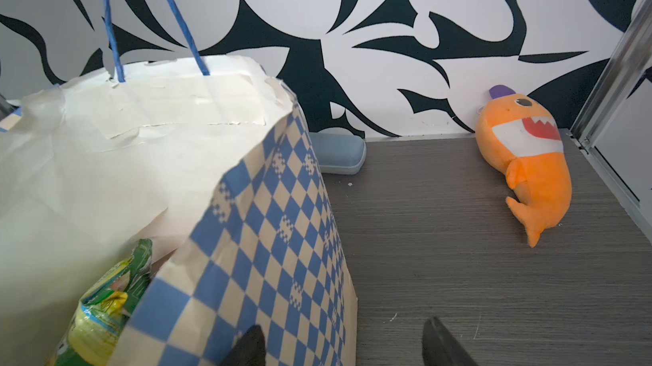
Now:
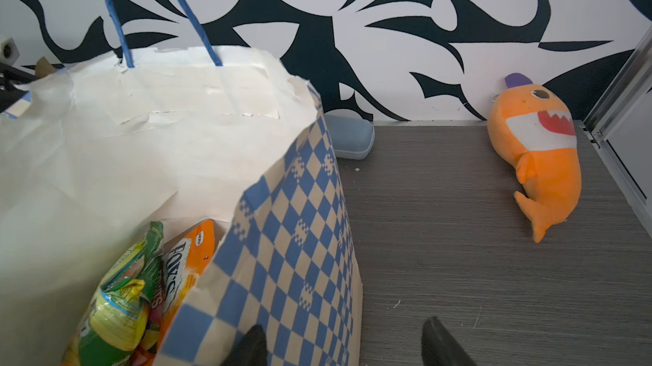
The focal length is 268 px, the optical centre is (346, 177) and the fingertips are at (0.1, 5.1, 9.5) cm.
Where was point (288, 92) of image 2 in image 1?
[270, 96]
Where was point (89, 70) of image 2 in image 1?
[81, 86]
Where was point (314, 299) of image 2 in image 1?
[304, 299]
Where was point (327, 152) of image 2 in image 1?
[307, 152]
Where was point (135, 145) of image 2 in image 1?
[125, 160]
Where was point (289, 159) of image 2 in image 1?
[268, 149]
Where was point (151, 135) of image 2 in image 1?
[141, 150]
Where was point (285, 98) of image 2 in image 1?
[269, 103]
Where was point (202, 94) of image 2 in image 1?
[191, 104]
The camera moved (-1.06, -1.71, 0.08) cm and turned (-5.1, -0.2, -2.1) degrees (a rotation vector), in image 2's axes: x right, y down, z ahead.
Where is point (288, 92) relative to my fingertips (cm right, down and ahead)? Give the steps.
Match in image 1: (270, 96)
Lens distortion: small
Corrected for the turn = (270, 96) rotated by (5.1, 0.2, 2.1) degrees = (272, 66)
Parallax in y = 66 − 92 = -26 px
Pixels from centre = 66 − 177 = -111 px
Depth = (focal length × move down − pixels from centre × move ahead) / parallax = (268 × (-1.71) − (-111) × 0.08) / (-26) = (-458.28 − (-8.88)) / (-26) = -449.4 / (-26) = 17.3 cm
Right of the camera ≈ -3.8 cm
Down from the camera ≈ -5.1 cm
Offset = (right, down, depth) − fingertips = (-3.8, -5.1, 17.3) − (0.1, 5.1, 9.5) = (-3.9, -10.2, 7.8) cm
Between the fingers? no
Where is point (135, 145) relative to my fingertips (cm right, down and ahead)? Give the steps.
Match in image 1: (125, 160)
Lens distortion: small, but non-square pixels can throw off triangulation
Depth by eye ≈ 24.6 cm
Right of the camera ≈ -19.3 cm
Down from the camera ≈ -2.8 cm
Offset = (right, down, depth) − fingertips = (-19.3, -2.8, 24.6) − (0.1, 5.1, 9.5) = (-19.4, -7.9, 15.1) cm
Between the fingers? no
